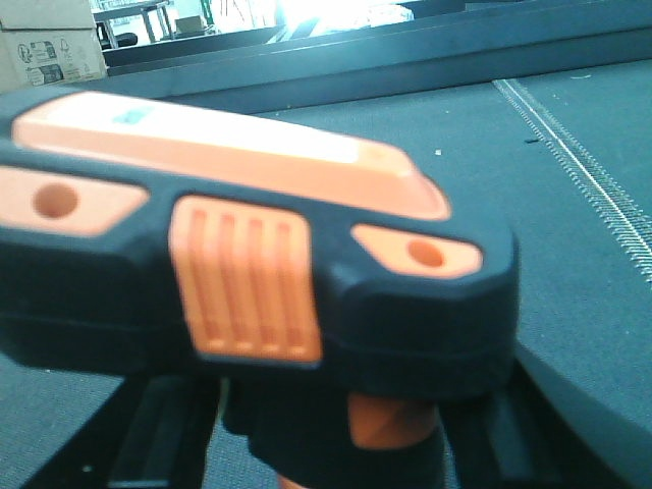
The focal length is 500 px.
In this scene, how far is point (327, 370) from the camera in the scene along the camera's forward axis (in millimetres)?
76

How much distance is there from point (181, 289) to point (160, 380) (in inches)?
1.25

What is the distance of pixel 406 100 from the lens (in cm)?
67.2

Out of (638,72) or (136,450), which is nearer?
(136,450)

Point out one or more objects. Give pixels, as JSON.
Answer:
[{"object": "table", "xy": [130, 11]}]

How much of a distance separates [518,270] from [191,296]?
0.05 meters

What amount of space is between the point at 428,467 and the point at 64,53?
0.97m

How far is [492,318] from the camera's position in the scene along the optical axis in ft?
0.24

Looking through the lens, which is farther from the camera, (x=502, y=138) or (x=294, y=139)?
(x=502, y=138)

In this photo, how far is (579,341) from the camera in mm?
273

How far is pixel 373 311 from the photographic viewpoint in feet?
0.23

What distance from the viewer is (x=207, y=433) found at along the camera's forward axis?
0.324 feet

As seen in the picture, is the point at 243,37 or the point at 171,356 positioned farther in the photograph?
the point at 243,37

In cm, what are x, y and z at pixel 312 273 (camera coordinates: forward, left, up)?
(7.3, 0.2, -0.7)

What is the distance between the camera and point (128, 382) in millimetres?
93

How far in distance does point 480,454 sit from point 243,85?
2.258ft

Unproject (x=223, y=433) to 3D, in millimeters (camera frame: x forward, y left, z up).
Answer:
(263, 53, -106)

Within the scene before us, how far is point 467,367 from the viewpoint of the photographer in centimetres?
7.6
